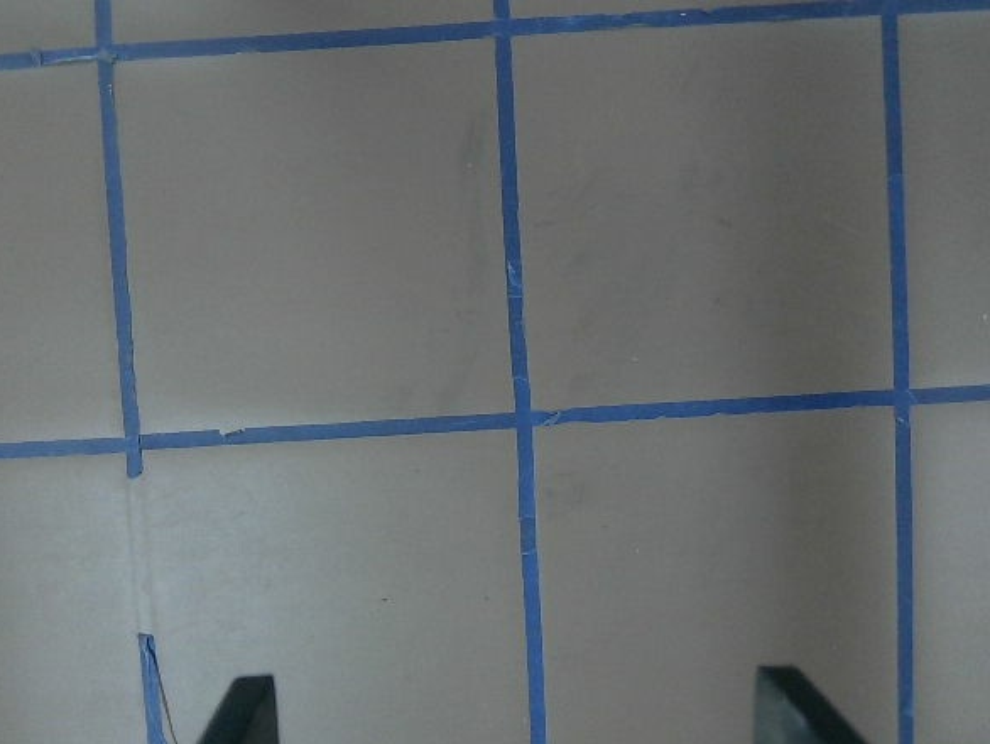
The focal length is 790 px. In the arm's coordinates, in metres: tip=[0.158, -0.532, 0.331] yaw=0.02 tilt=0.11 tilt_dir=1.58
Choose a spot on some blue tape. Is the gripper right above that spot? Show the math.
Blue tape: pixel (147, 646)
Where the gripper would land: (474, 498)
Offset right in the picture ≈ -0.211 m
Offset up in the picture ≈ -0.091 m
Picture right, in the arm's axes = (cos(yaw), sin(yaw)) = (cos(0.02), sin(0.02)) = (1.000, 0.020)
Picture up, in the arm's axes = (-sin(yaw), cos(yaw)) = (-0.020, 1.000)
Move = offset right × picture right + offset up × picture up = -0.211 × (1.000, 0.020) + (-0.091) × (-0.020, 1.000) = (-0.209, -0.095) m
New position = tip + move = (0.158, -0.532) + (-0.209, -0.095) = (-0.051, -0.627) m
Length of the move = √((-0.209)² + (-0.095)²) = 0.230 m
Lined up (within 0.02 m)? 0.230 ≥ 0.02, so no
